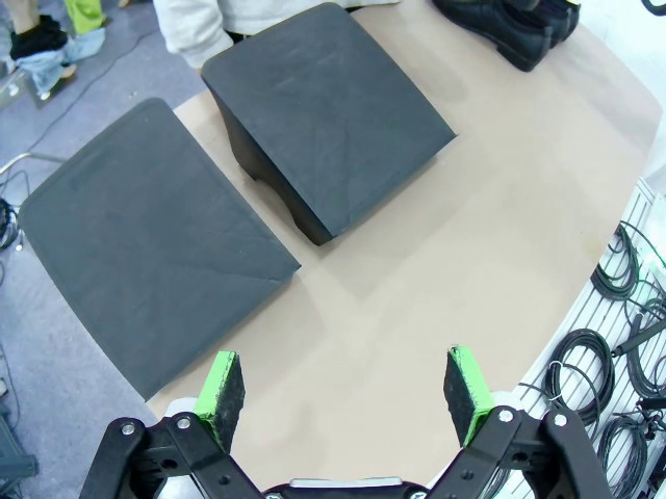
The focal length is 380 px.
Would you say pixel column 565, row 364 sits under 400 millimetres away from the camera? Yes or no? No.
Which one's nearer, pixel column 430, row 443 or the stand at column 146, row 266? The stand at column 146, row 266 is the nearer one.
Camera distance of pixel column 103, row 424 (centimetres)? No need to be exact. I'd say 112 centimetres.
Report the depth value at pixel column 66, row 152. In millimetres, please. Close to 1454 millimetres.
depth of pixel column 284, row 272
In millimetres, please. The camera is 375 millimetres from pixel column 284, row 272.
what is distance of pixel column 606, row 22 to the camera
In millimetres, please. Depth: 677 millimetres.
